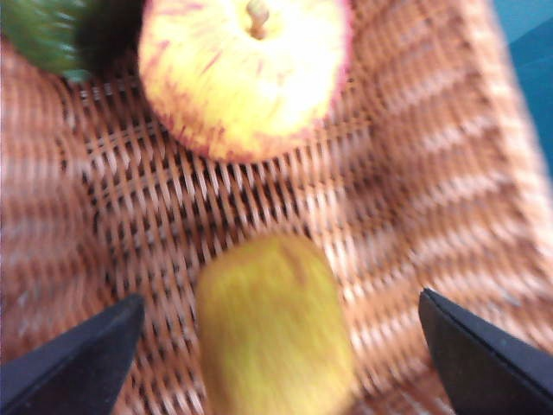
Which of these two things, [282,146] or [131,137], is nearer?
[282,146]

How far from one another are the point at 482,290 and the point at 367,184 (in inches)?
2.60

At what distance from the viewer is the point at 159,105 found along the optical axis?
0.127 meters

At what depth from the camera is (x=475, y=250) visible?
0.510ft

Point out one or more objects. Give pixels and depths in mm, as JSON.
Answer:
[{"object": "wicker basket", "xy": [415, 173], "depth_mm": 172}, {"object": "red-yellow apple", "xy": [246, 73], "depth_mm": 113}, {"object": "golden fruit", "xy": [272, 332], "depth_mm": 122}]

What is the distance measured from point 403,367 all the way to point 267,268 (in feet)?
0.326

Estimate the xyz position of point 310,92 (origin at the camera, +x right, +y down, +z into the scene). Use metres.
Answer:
(0.008, -0.035, 0.121)

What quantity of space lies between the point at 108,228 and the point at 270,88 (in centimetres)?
9.7

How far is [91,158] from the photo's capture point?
16.7cm

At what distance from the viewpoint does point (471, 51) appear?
14.2 centimetres

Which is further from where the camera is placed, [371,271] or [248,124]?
[371,271]

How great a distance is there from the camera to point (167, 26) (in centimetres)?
11.0

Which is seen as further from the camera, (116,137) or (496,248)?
(116,137)

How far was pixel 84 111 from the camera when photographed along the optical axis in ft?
0.552

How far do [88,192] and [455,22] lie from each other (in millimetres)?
159

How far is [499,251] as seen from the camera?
147 mm

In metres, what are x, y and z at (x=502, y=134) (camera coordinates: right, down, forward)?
(0.077, -0.026, 0.139)

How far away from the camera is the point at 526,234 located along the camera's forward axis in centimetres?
13.9
